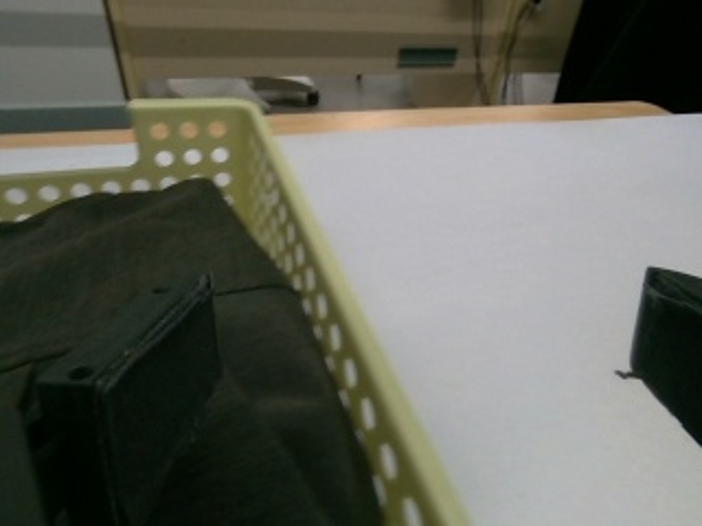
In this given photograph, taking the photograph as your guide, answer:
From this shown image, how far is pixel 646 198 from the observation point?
0.40 metres

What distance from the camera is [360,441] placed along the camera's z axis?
0.473ft

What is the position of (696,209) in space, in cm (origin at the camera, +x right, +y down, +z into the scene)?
(29.4, -4.6, 38.7)

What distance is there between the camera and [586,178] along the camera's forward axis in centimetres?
41.5

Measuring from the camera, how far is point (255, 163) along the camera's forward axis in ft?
0.87

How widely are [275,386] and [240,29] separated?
139.8cm

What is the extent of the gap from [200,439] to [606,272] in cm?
29.4

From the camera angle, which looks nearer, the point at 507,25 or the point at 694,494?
the point at 694,494

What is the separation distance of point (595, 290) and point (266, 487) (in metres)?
0.27

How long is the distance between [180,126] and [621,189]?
1.180 feet

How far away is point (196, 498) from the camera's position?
0.09 m

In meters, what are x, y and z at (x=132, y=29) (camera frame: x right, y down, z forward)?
(-0.558, -0.599, 1.243)

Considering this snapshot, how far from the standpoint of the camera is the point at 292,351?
0.472ft

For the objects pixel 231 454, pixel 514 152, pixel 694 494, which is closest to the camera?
pixel 231 454

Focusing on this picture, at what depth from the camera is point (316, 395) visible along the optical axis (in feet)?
0.42

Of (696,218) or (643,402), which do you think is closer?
(643,402)

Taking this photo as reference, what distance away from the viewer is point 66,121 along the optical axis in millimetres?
251

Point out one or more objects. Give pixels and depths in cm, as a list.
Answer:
- basket wall (292,235): 20.0 cm
- cloth (75,264): 19.1 cm
